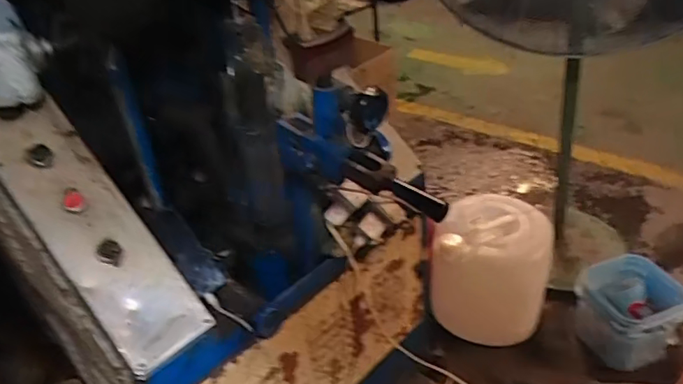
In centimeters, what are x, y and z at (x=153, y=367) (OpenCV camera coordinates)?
(-26.0, 24.3, 76.5)

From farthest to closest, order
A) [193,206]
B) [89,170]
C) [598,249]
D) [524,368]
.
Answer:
[598,249], [524,368], [193,206], [89,170]

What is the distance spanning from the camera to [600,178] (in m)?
2.165

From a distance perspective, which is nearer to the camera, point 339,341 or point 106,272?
point 106,272

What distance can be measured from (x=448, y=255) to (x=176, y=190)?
672mm

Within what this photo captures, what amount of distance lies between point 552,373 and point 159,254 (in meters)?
1.128

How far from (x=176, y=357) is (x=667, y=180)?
2063 millimetres

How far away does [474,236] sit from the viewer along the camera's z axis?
1.456m

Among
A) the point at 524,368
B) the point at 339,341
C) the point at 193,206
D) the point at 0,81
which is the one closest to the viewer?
the point at 0,81

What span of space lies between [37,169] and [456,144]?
1913 millimetres

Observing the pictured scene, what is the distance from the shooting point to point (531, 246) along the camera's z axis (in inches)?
54.64

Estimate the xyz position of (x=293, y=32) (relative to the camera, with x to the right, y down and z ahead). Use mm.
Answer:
(-92, -306, 1059)

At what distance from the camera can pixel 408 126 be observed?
2.530 metres

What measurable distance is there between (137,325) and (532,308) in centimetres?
104.0

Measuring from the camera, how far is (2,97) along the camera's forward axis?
0.770 meters

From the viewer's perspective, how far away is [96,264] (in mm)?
787

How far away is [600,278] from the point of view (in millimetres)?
1476

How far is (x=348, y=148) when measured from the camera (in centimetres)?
71.9

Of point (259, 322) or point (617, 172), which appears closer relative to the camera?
point (259, 322)

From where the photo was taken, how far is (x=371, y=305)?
43.50 inches

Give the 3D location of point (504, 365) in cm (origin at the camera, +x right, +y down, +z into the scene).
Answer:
(43.9, 46.7, 148.7)

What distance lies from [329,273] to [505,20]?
2009 mm

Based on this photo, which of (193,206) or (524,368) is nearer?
(193,206)
